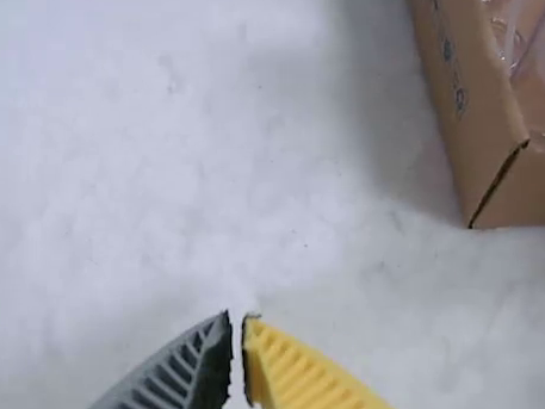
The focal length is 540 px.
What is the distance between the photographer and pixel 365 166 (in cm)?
20.4

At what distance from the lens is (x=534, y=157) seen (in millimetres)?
150

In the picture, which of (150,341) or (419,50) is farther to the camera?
(419,50)

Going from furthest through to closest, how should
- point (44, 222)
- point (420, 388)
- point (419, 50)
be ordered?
point (419, 50), point (44, 222), point (420, 388)

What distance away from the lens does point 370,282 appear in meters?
0.180

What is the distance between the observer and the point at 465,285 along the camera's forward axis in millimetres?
179

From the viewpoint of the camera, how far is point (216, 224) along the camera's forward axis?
19.3 cm

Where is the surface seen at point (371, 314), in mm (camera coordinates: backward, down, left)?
(-175, 36, -32)

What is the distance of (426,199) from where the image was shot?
0.196 metres

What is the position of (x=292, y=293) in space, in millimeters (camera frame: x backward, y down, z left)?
(-179, 30, -7)

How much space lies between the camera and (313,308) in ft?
0.579

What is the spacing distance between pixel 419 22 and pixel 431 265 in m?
0.111

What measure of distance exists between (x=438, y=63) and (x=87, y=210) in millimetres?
144

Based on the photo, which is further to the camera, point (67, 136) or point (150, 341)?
point (67, 136)

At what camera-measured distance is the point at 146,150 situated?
21.1 cm

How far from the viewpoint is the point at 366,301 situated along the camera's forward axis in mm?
177

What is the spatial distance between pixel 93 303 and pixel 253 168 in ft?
0.245

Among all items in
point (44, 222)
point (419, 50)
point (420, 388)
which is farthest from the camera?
point (419, 50)

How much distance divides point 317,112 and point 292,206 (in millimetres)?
45

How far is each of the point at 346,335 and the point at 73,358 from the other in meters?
0.087

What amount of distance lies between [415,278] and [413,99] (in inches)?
3.10

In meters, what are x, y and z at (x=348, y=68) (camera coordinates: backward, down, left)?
(-0.230, -0.057, -0.032)

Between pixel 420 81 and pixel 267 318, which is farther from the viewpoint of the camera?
pixel 420 81
